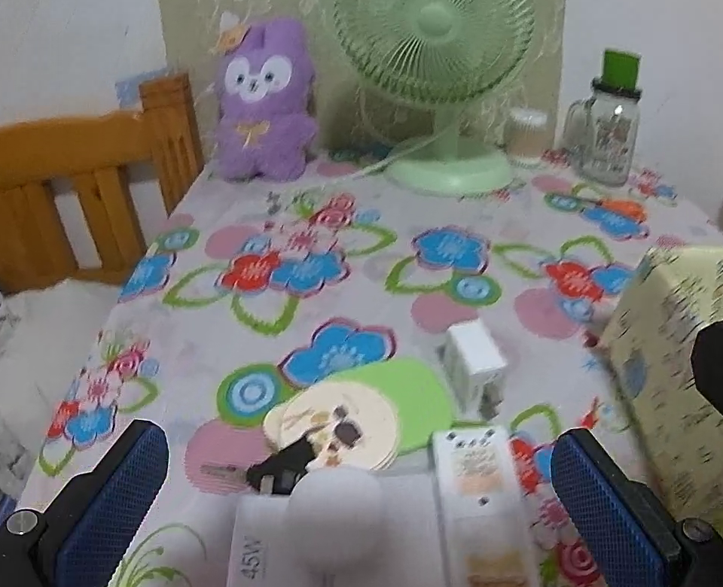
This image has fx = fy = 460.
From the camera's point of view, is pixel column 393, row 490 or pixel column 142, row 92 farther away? pixel column 142, row 92
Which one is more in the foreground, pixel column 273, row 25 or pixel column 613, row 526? pixel column 613, row 526
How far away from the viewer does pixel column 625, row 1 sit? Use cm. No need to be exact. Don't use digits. fifty-three centimetres
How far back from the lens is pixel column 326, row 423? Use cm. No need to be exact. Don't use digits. twenty-seven centimetres
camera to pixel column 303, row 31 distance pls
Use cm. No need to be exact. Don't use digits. fifty-five centimetres
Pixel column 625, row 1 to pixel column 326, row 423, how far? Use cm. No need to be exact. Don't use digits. seventy-three centimetres
